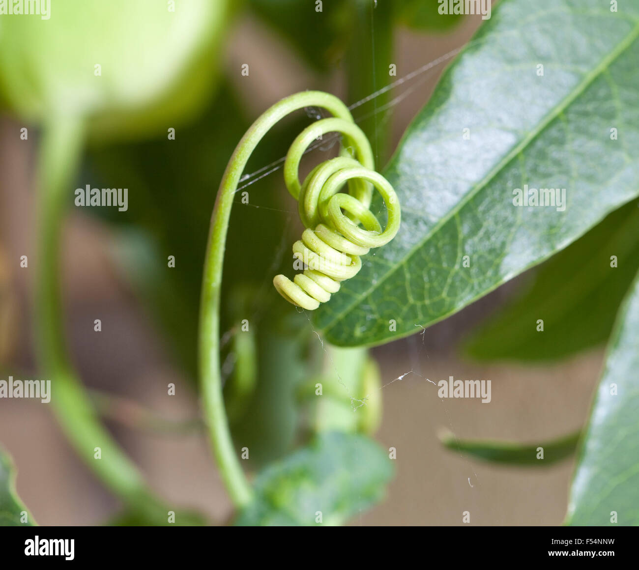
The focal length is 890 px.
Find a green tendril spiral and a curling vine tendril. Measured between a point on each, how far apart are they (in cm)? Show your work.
Green tendril spiral: pixel (328, 214), depth ≈ 7.5 cm
Curling vine tendril: pixel (317, 244), depth ≈ 7.4 cm
Difference in the image plane ≈ 0.3 cm
Depth difference = 7.5 - 7.4 = 0.1 cm
Distance = √(difference in the image plane² + depth difference²) = √(0.3² + 0.1²) = 0.3 cm
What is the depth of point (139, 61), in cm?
11.2
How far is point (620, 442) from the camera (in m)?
0.087
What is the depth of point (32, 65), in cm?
11.1
